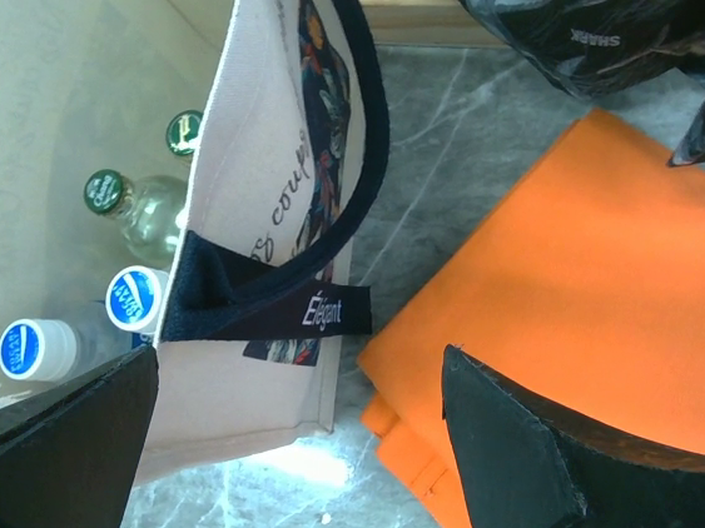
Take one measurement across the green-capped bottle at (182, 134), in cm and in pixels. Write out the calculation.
Actual size ≈ 2.5 cm
Opposite edges: (180, 157), (186, 110)
Size in pixels = √((186 - 180)² + (157 - 110)²) = 47 px
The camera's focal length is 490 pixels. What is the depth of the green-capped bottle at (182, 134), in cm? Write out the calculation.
Distance = focal length · actual size / size in pixels = 490 · 2.5 / 47 = 26.1 cm
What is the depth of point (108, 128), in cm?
33.7
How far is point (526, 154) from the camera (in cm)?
37.9
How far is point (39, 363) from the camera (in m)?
0.233
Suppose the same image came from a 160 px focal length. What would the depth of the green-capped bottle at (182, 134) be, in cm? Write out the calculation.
Distance = focal length · actual size / size in pixels = 160 · 2.5 / 47 = 8.5 cm
